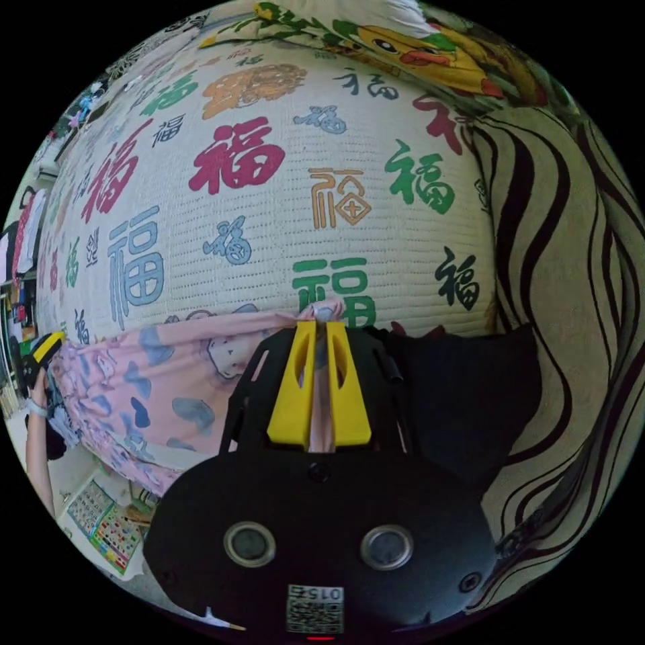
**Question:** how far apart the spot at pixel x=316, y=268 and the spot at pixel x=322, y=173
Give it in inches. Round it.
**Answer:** approximately 4 inches

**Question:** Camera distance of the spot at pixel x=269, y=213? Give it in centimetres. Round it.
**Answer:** approximately 16 centimetres

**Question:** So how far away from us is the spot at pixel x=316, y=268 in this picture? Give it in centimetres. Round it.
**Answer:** approximately 17 centimetres

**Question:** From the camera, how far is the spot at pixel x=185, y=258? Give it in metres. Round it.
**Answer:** approximately 0.16 metres

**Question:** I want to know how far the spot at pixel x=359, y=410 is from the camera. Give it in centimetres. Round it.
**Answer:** approximately 7 centimetres

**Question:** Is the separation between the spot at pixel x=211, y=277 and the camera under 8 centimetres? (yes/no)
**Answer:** no

